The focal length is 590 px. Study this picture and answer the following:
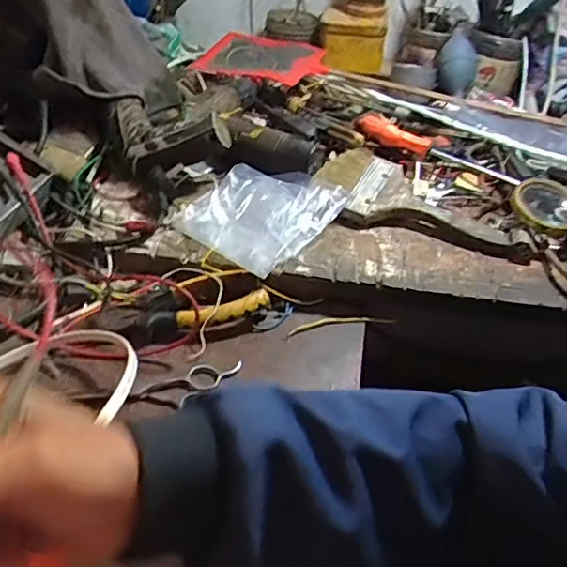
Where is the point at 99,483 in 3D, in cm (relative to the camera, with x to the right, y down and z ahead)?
(-7.8, 8.6, 25.0)

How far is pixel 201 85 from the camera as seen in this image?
2.600 feet

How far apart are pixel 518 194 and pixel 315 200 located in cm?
21.1

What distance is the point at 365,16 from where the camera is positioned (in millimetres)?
930

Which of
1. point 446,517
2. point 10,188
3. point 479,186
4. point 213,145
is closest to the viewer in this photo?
point 446,517

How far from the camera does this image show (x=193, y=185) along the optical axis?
642 millimetres

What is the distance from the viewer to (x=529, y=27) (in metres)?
0.832

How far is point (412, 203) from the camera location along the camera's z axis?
0.611 metres

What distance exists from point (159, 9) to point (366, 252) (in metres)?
0.564

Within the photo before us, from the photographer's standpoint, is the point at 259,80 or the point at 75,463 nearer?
the point at 75,463

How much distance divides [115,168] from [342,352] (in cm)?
34.5

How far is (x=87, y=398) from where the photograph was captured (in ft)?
1.401

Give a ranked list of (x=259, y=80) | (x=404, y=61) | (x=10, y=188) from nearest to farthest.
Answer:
1. (x=10, y=188)
2. (x=259, y=80)
3. (x=404, y=61)

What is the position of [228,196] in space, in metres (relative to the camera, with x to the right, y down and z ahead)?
(-0.054, -0.086, 0.579)

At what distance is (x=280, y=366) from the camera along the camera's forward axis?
48.5 cm

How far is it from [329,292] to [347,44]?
1.778ft

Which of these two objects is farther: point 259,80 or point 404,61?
point 404,61

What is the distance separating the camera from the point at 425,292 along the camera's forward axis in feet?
1.727

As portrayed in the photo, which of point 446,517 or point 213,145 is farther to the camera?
point 213,145

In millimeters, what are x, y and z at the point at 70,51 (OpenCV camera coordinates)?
(-228, -249, 629)

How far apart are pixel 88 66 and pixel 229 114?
0.549 feet

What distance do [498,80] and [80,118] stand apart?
58.2 cm

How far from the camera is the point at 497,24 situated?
0.833 meters
